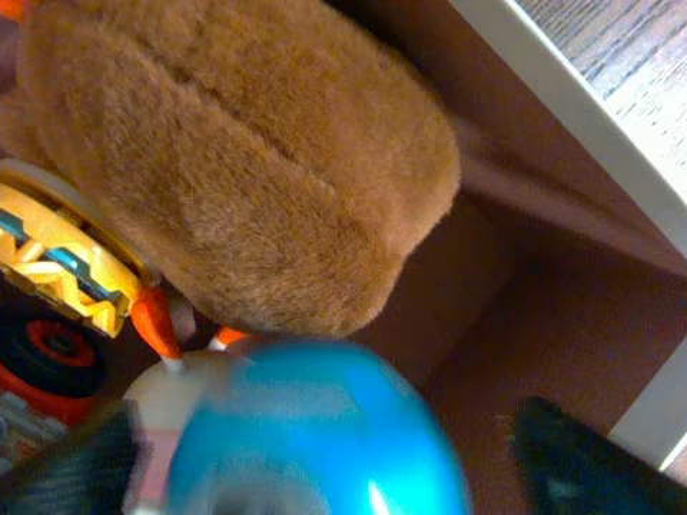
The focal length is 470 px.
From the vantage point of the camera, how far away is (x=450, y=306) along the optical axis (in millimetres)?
182

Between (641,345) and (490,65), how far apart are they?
80 millimetres

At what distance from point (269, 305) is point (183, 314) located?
7.7 cm

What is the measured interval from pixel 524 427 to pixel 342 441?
0.04 m

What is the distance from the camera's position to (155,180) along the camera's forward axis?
0.274 feet

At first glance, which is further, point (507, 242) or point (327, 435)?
point (507, 242)

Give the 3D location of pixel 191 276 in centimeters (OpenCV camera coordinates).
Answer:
(-3.2, 0.4, 9.5)

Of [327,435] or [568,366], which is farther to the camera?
[568,366]

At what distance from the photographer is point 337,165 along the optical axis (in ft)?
0.28

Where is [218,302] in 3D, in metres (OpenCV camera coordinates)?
(-0.027, 0.010, 0.098)

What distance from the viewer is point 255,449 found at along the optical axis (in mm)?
77

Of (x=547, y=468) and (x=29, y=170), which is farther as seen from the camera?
(x=29, y=170)

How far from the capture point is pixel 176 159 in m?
0.08

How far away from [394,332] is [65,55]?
13.6 centimetres

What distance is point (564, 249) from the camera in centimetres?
15.0

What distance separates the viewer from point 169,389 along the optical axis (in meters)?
0.12

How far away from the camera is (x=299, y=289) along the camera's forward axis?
0.10 metres
